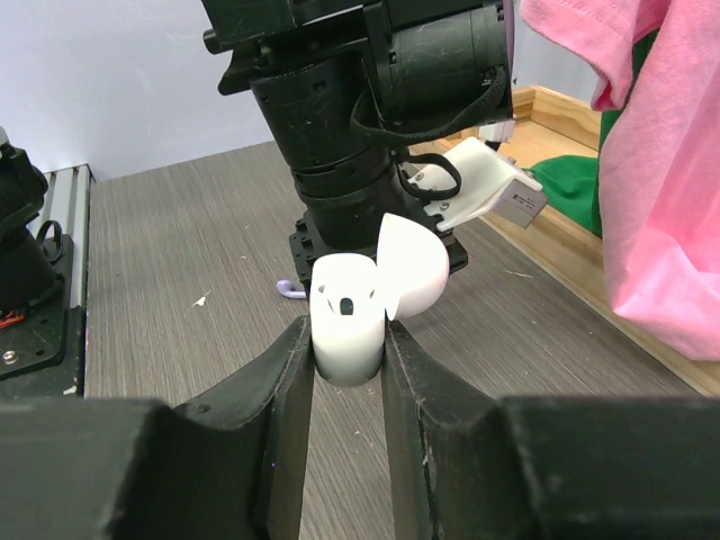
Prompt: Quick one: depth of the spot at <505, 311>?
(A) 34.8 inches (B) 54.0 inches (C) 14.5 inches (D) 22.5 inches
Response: C

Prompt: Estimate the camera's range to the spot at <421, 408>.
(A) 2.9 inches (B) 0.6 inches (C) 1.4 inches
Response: A

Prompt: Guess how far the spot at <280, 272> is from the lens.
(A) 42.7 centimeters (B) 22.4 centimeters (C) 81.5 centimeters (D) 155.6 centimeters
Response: A

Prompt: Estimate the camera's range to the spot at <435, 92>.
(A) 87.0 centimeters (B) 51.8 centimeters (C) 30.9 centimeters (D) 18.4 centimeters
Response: D

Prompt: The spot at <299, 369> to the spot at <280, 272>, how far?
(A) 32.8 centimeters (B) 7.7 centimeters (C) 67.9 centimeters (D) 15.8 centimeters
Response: A

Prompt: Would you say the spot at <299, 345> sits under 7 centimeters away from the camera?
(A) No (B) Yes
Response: A

